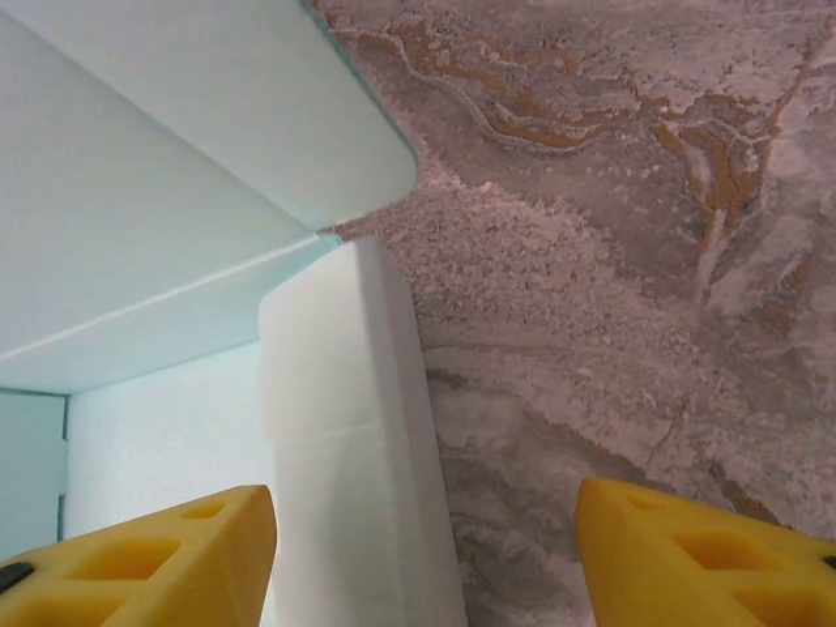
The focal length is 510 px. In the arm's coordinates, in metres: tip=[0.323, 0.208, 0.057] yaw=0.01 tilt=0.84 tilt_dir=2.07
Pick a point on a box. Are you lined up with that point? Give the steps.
Box: at (157, 196)
Where the gripper would land if lowered straight down: (432, 505)
Error right in the picture ≈ -0.028 m
Error up in the picture ≈ 0.052 m
Picture right, in the arm's axes = (cos(yaw), sin(yaw)) = (cos(0.01), sin(0.01)) = (1.000, 0.010)
Picture up, in the arm's axes = (-sin(yaw), cos(yaw)) = (-0.010, 1.000)
Move = error right · picture right + error up · picture up = -0.028 · (1.000, 0.010) + 0.052 · (-0.010, 1.000) = (-0.029, 0.052) m
Goal = tip + move = (0.323, 0.208) + (-0.029, 0.052) = (0.294, 0.260) m
Length of the move = √((-0.029)² + 0.052²) = 0.060 m
Lined up (within 0.02 m)? 0.060 ≥ 0.02, so no
